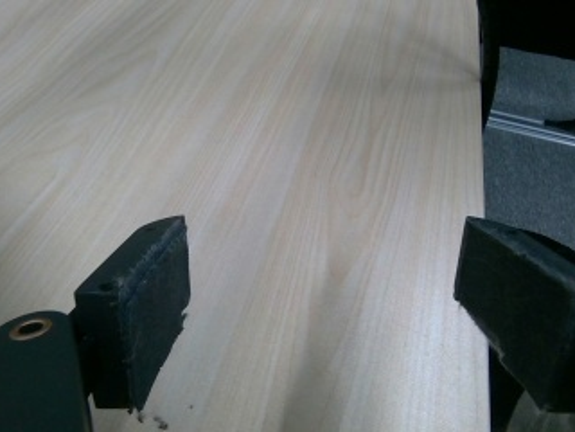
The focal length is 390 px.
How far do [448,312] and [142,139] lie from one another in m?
0.19

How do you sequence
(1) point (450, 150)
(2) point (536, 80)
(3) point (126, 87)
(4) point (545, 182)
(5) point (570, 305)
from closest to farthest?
1. (5) point (570, 305)
2. (1) point (450, 150)
3. (3) point (126, 87)
4. (4) point (545, 182)
5. (2) point (536, 80)

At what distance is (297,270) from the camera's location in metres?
0.19

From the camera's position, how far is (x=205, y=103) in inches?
10.03

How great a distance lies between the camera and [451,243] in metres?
0.20

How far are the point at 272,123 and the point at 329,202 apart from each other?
70 millimetres

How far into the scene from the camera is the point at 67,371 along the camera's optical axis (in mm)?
55

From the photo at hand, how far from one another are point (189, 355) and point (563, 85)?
5.583 feet

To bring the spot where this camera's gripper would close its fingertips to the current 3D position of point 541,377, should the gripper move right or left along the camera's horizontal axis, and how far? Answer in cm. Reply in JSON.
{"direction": "right", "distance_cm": 3.8}

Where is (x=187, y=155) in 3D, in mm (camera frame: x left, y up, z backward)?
(58, 35, -227)

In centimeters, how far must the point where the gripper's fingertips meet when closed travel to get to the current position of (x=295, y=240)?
8.2

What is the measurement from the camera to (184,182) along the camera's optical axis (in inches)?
8.43

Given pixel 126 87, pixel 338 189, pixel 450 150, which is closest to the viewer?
pixel 338 189

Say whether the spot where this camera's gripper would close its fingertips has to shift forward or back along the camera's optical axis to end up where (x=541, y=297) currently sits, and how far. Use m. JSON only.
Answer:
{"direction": "back", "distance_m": 0.041}

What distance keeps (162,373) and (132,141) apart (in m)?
0.14

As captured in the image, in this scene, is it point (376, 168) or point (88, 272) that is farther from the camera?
point (376, 168)

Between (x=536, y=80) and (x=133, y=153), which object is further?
(x=536, y=80)

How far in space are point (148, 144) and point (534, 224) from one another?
1.09 m

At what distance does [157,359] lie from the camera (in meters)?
0.08

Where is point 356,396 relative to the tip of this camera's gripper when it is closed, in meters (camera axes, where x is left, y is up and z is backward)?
(-0.017, -0.064, -0.040)

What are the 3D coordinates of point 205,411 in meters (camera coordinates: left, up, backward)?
(0.031, -0.074, -0.148)

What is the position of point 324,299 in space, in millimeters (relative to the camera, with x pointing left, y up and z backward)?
(-17, -38, -177)

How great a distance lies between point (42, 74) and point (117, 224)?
0.481 ft

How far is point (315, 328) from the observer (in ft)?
0.56

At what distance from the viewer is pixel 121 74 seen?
0.27m

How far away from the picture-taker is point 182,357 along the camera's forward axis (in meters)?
0.16

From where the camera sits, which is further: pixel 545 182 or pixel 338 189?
pixel 545 182
